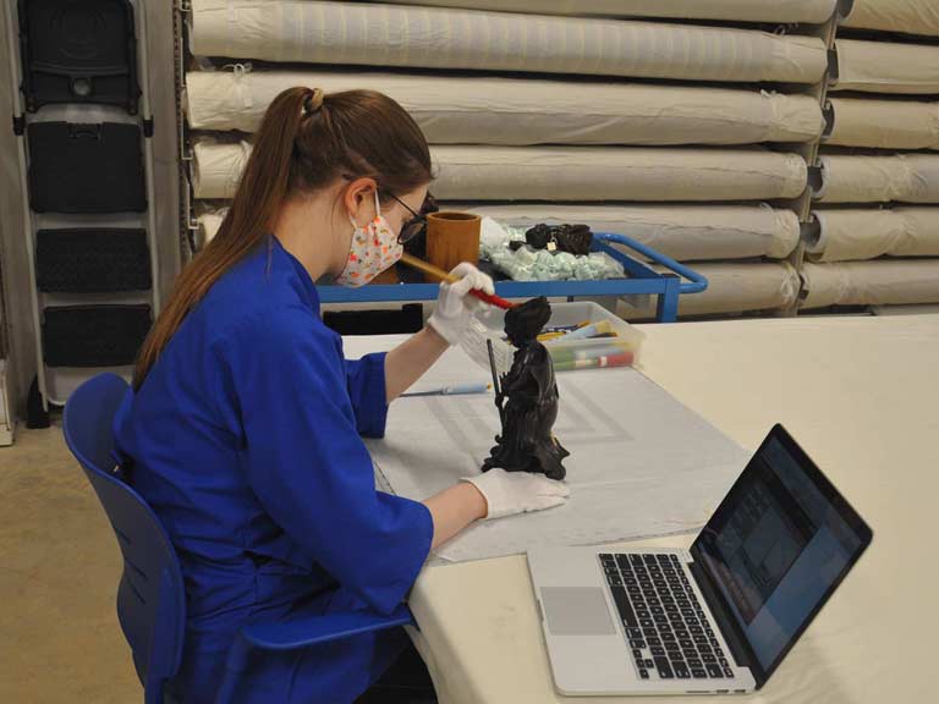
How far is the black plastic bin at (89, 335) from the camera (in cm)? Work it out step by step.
Opposite edges: (40, 327), (149, 327)
Physical span ≈ 38.1 cm
Span in the image = 149 − 40 = 109 px
Focal length ≈ 990 px
Depth = focal length × physical span ÷ span in the image = 990 × 38.1 ÷ 109 = 346.0 cm
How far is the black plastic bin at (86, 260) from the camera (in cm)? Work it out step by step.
Opposite edges: (35, 260), (150, 260)
Physical span ≈ 39.2 cm
Span in the image = 150 − 35 = 115 px
Depth = focal length × physical span ÷ span in the image = 990 × 39.2 ÷ 115 = 337.5 cm
